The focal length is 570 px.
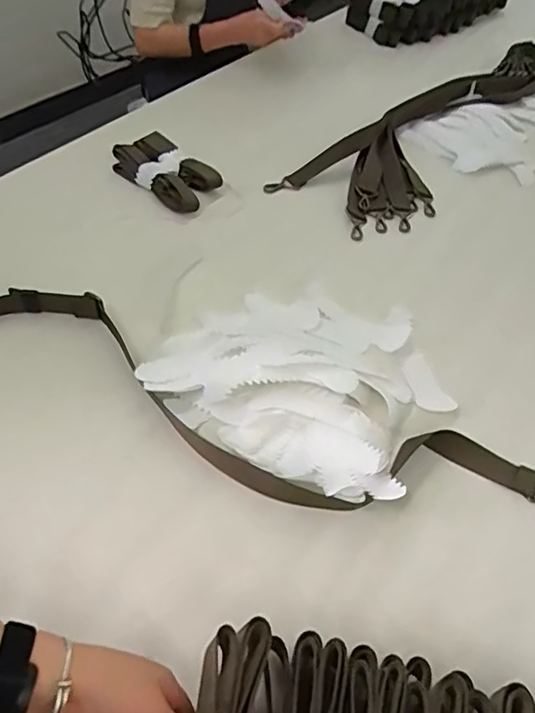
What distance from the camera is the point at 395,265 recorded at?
890 mm

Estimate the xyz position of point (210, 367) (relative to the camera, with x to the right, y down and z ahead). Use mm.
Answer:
(-70, 13, 705)

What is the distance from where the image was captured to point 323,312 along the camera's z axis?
2.646 ft

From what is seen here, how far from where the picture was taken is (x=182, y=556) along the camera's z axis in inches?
23.24

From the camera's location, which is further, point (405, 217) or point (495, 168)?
point (495, 168)

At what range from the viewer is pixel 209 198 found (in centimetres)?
98.8

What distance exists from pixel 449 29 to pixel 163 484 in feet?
5.276

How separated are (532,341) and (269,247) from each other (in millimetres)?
394

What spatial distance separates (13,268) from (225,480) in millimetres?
499

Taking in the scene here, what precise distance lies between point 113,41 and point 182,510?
1.366m

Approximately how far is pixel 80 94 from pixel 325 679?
108.21 inches

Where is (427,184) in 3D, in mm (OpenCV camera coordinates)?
(299, -320, 1070)

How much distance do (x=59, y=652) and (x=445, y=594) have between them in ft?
1.167

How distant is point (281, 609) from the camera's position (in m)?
0.560

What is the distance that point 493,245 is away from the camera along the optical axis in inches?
37.10

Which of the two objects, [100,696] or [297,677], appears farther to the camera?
[297,677]

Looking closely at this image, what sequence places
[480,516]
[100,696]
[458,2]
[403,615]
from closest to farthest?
[100,696] < [403,615] < [480,516] < [458,2]

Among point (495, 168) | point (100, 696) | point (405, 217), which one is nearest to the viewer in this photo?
point (100, 696)

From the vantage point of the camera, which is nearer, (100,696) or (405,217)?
(100,696)

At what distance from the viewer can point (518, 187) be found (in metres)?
1.104

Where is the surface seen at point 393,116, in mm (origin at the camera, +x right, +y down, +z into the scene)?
(261, -499, 1193)

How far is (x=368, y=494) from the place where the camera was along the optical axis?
23.56 inches

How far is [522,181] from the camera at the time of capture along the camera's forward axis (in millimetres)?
1118
